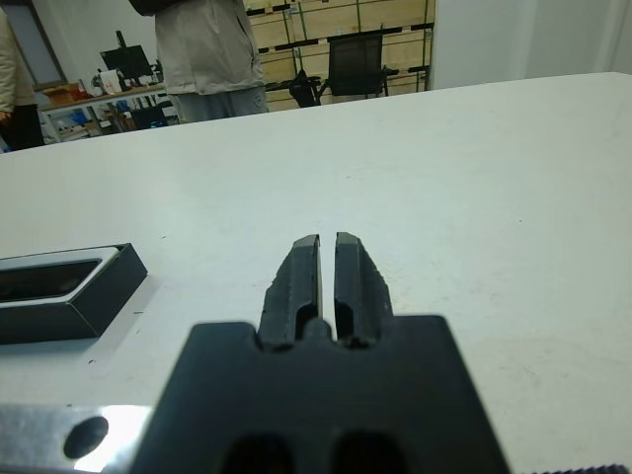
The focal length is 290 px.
(1) The box @ (70, 290) nearer to the lens than the person @ (202, 49)?
(A) No
(B) Yes
Solution: B
(2) Pixel (354, 20) nearer to the lens than pixel (405, 146)?
(A) No
(B) Yes
Solution: A
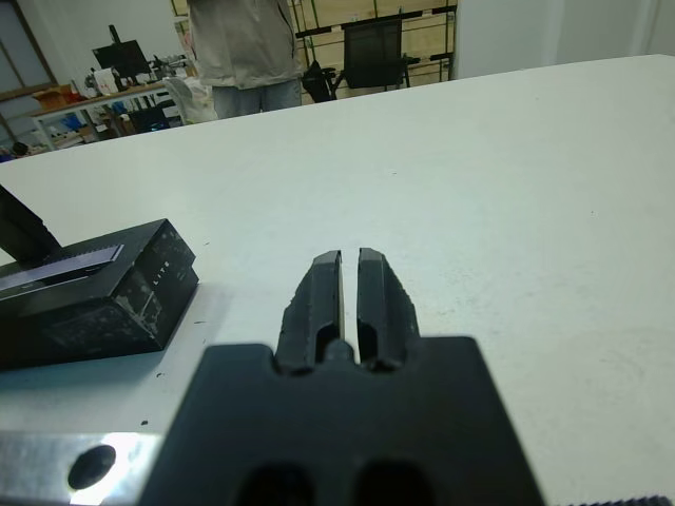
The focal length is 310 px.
(3) Pixel (7, 395) nearer to the lens than pixel (361, 177)?
(A) No
(B) Yes
Solution: B
(4) Pixel (658, 473) nearer to the lens than the box @ (95, 299)?
(A) No
(B) Yes
Solution: B
